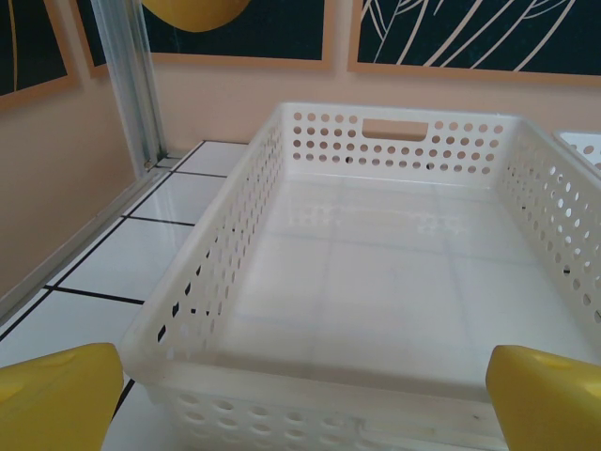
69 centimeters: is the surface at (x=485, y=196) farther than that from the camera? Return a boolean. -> False
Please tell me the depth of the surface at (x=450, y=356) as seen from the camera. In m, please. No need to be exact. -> 0.23 meters.
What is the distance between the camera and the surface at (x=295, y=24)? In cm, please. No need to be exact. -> 42 centimeters.
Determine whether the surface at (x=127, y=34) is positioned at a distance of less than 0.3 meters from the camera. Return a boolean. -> False
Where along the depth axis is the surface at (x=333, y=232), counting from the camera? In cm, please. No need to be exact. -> 34 centimeters.
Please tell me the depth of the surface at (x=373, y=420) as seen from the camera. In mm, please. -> 123 millimeters.
